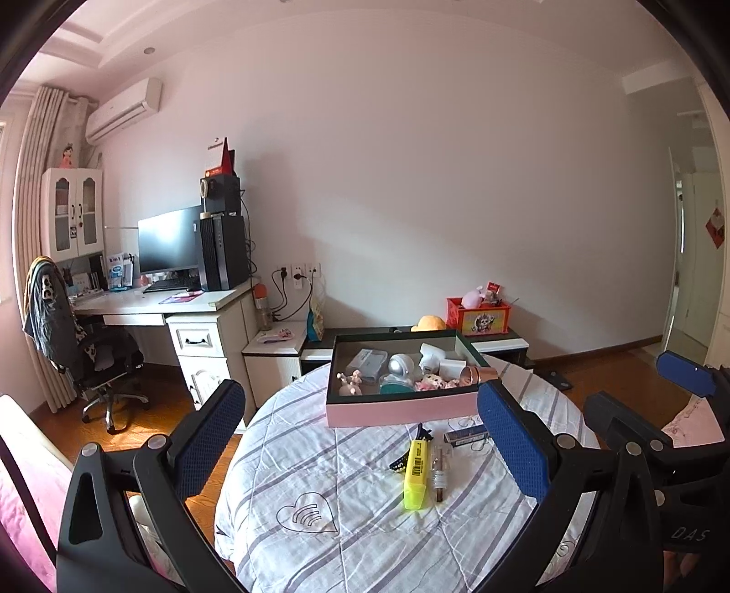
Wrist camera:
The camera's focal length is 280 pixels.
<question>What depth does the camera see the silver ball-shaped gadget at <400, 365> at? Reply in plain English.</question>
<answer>The range from the camera to the silver ball-shaped gadget at <400, 365> is 18.4in.</answer>
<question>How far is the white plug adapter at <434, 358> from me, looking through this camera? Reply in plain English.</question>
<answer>The white plug adapter at <434, 358> sits 20.6in from the camera.</answer>
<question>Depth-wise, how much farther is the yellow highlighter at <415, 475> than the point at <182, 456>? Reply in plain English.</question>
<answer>The front-to-back separation from the point at <182, 456> back to the yellow highlighter at <415, 475> is 8.7in.</answer>
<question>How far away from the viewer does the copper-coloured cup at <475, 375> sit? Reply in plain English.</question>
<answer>The scene depth at the copper-coloured cup at <475, 375> is 15.9in.</answer>
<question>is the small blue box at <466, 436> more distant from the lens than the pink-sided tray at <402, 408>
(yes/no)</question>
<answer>no</answer>
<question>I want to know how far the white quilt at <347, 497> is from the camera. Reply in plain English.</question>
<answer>The white quilt at <347, 497> is at a depth of 10.7in.</answer>
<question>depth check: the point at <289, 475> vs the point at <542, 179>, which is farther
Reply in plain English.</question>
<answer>Between the point at <542, 179> and the point at <289, 475>, the one that lies farther from the camera is the point at <542, 179>.</answer>
